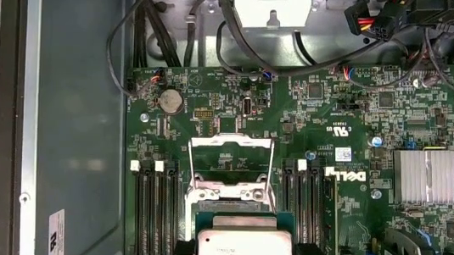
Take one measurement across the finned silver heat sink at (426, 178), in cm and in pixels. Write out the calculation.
True size ~ 4.2 cm
Endpoints: (426, 150), (426, 203)
Size in pixels = 203 - 150 = 53 px
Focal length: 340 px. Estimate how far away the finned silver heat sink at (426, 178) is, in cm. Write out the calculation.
Distance = focal length * true size / size in pixels = 340 * 4.2 / 53 = 26.9 cm
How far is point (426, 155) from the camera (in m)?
0.266
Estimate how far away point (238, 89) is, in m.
0.289
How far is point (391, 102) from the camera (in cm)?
27.7
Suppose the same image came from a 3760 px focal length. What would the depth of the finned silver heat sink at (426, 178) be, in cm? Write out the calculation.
Distance = focal length * true size / size in pixels = 3760 * 4.2 / 53 = 298.0 cm
